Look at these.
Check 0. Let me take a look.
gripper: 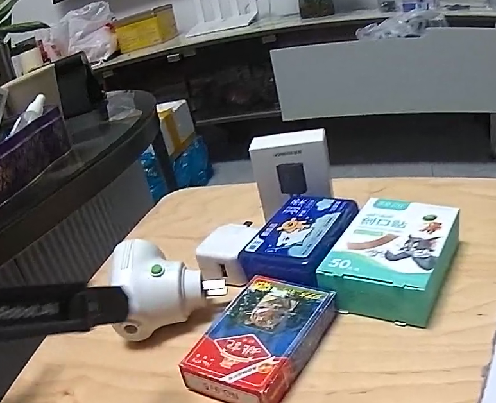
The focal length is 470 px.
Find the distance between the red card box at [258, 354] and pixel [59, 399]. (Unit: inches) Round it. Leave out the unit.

6

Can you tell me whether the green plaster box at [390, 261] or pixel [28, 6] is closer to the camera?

green plaster box at [390, 261]

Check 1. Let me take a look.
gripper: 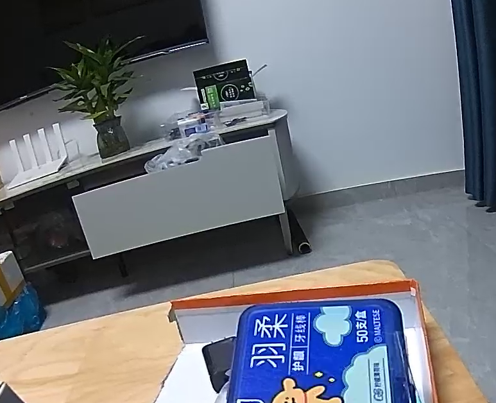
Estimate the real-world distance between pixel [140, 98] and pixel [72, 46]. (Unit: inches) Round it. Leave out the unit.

14

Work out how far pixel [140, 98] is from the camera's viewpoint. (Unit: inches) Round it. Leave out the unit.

69

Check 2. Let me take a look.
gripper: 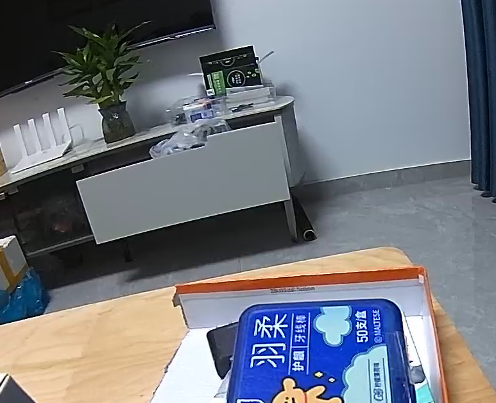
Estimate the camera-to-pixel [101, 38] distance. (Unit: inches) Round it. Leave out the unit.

57

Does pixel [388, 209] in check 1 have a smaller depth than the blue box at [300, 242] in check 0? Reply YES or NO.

NO

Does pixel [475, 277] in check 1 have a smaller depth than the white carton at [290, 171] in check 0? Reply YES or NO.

NO

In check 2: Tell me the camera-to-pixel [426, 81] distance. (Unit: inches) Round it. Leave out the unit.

67

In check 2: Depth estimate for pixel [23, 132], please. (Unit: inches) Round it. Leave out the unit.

67

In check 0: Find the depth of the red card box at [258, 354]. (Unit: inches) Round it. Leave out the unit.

10

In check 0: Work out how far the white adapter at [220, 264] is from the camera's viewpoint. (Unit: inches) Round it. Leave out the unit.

13

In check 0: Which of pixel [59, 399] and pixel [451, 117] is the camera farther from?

pixel [451, 117]

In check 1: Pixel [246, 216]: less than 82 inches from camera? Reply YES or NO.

YES

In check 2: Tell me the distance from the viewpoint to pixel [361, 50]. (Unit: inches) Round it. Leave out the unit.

66

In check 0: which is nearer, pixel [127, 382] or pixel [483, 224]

pixel [127, 382]

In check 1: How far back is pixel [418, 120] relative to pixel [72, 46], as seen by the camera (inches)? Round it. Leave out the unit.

12

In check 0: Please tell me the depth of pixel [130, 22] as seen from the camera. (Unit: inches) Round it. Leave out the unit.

61

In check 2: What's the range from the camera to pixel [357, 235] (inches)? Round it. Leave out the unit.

59

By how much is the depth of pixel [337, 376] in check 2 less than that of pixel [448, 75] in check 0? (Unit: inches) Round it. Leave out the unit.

39

